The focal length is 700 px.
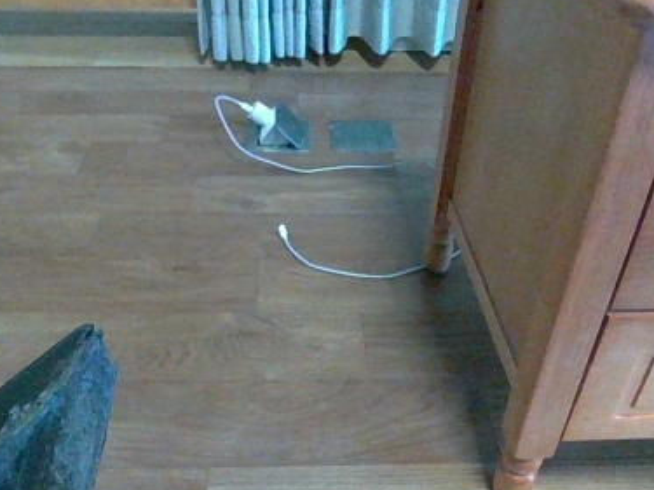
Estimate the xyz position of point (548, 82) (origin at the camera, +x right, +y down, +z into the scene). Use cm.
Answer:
(16.7, -12.3, 52.1)

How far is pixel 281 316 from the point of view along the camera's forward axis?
902 mm

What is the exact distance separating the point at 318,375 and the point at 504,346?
23.6 centimetres

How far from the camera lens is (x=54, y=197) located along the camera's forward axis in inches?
42.94

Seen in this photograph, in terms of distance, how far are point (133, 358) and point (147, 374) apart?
0.03 meters

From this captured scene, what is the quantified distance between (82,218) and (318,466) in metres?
0.56

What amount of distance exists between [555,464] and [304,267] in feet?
1.37

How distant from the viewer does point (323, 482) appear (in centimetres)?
70.5

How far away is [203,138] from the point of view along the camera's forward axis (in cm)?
126.5

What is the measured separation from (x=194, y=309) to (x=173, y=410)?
0.540ft

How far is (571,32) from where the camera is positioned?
47.1cm

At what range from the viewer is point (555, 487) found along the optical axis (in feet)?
2.32

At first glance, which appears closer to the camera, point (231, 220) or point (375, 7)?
point (231, 220)

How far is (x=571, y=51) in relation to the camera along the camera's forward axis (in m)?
0.47

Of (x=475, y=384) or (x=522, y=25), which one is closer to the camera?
(x=522, y=25)

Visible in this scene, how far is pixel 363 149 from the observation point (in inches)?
49.70

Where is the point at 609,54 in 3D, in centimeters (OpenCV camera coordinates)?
(17.0, -11.4, 41.3)

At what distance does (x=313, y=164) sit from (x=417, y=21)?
0.56 meters

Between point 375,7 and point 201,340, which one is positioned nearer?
point 201,340

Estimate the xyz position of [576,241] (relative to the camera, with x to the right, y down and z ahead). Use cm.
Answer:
(17.0, -0.3, 47.5)

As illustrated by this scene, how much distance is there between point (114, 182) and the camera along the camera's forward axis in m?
1.13

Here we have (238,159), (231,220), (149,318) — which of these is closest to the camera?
(149,318)

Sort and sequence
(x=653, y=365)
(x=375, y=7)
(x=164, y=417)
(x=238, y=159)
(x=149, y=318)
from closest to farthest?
1. (x=653, y=365)
2. (x=164, y=417)
3. (x=149, y=318)
4. (x=238, y=159)
5. (x=375, y=7)
